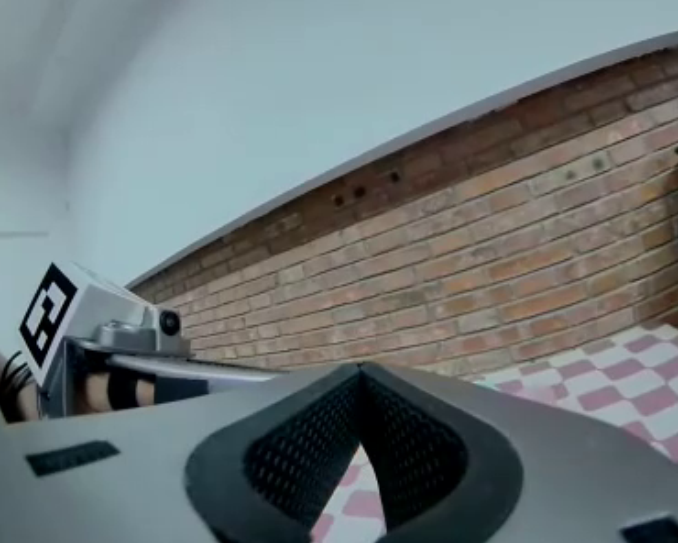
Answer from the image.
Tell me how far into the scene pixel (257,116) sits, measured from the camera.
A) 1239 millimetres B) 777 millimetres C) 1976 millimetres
B
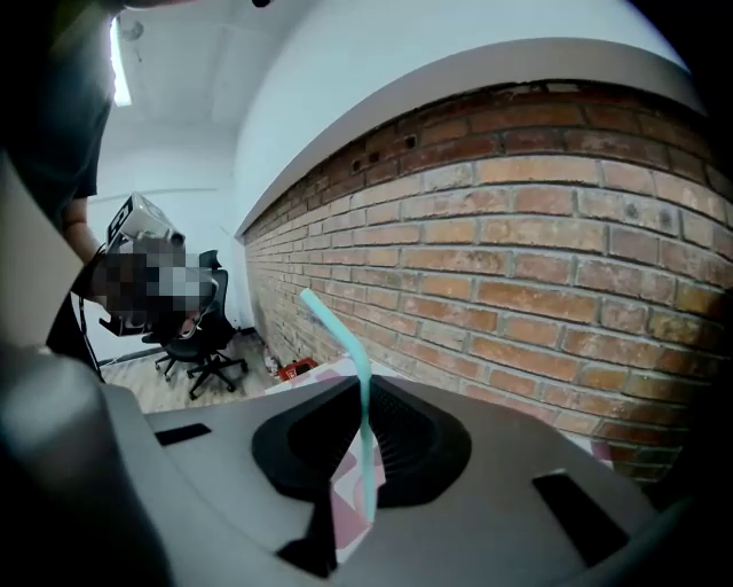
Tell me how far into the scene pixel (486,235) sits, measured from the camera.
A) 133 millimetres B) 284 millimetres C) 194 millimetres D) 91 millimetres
B
